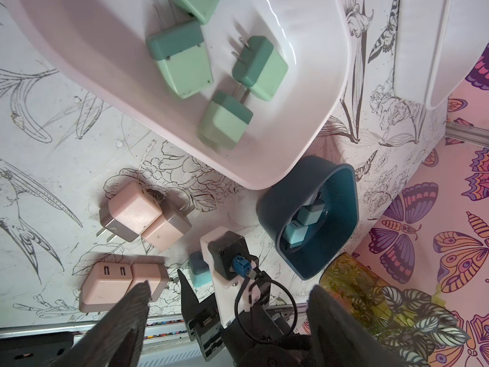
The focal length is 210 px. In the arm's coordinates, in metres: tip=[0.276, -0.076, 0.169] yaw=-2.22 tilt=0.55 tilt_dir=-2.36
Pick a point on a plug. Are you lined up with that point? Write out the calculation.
Plug: pixel (132, 209)
Spot straight below the gripper: (148, 159)
Offset right in the picture ~ -0.027 m
Offset up in the picture ~ -0.033 m
Picture right, in the arm's axes = (cos(yaw), sin(yaw)) = (cos(-2.22), sin(-2.22)) = (-0.605, -0.797)
Picture up, in the arm's axes = (-sin(yaw), cos(yaw)) = (0.797, -0.605)
Move = offset right * picture right + offset up * picture up = -0.027 * (-0.605, -0.797) + (-0.033) * (0.797, -0.605) = (-0.010, 0.041) m
Target = tip + move = (0.276, -0.076) + (-0.010, 0.041) = (0.266, -0.035) m
Distance to move = sqrt((-0.010)**2 + 0.041**2) = 0.042 m
Lined up (within 0.02 m)? 0.042 >= 0.02, so no
